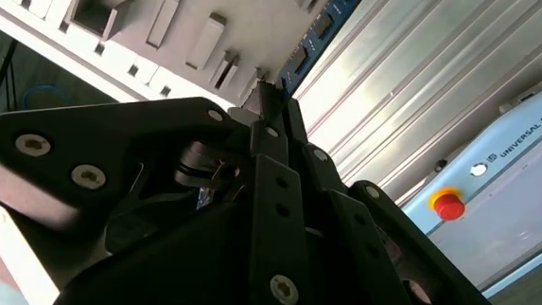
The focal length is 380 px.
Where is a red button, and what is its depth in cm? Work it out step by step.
Location: (448, 206)
Edge pixels: (440, 197), (458, 218)
Apparent size = sqrt((458 - 440)^2 + (218 - 197)^2) = 28 px
Actual size: about 2.9 cm
Distance = focal length * actual size / apparent size = 380 * 2.9 / 28 = 39.4 cm
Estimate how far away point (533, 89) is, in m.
0.37
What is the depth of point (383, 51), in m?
0.38
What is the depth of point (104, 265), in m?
0.06
